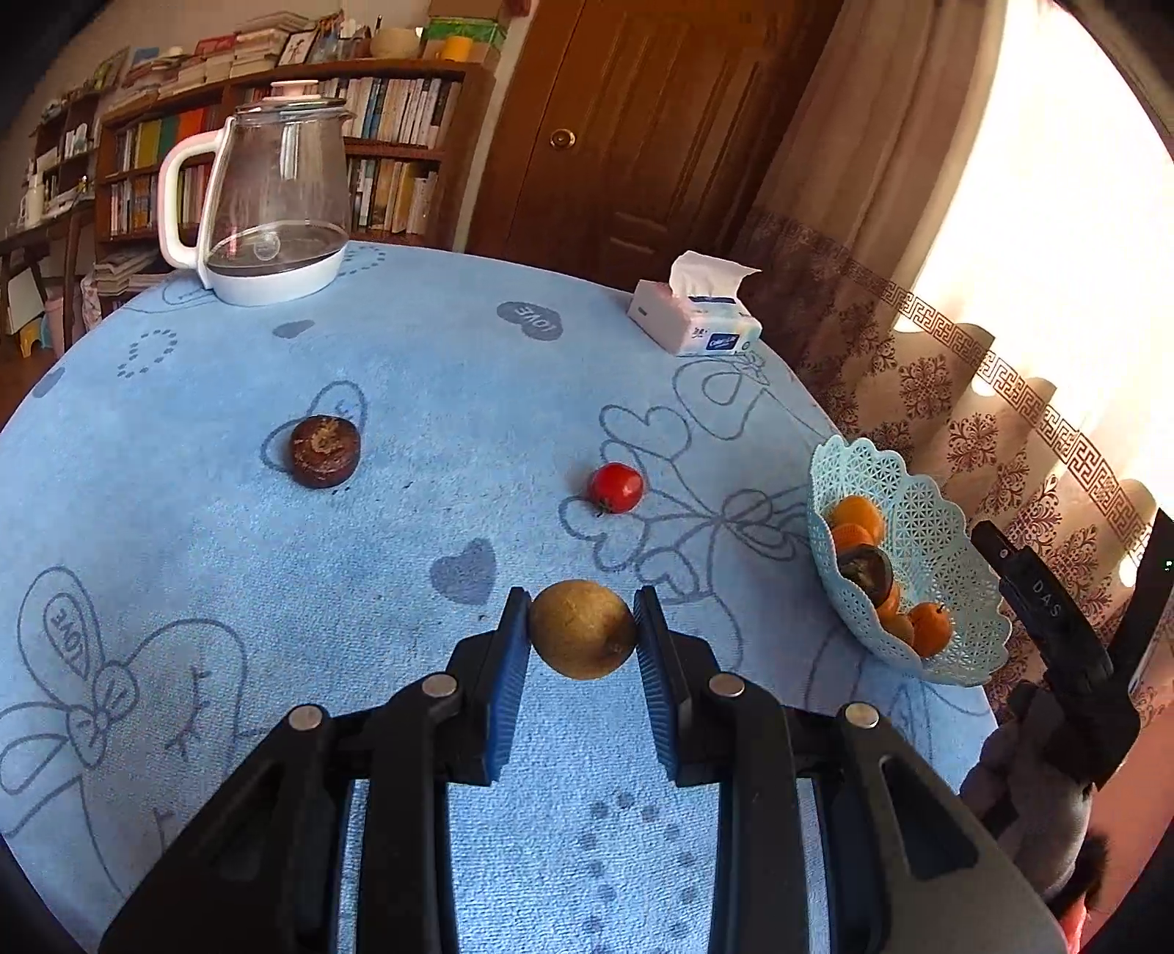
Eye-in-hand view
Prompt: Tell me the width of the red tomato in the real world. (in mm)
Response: About 29 millimetres, judging by the image.

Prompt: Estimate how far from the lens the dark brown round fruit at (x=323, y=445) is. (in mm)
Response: About 199 millimetres from the camera.

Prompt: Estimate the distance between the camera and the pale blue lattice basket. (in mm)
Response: 304 millimetres from the camera.

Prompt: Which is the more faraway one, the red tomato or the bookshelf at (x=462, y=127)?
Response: That would be the bookshelf.

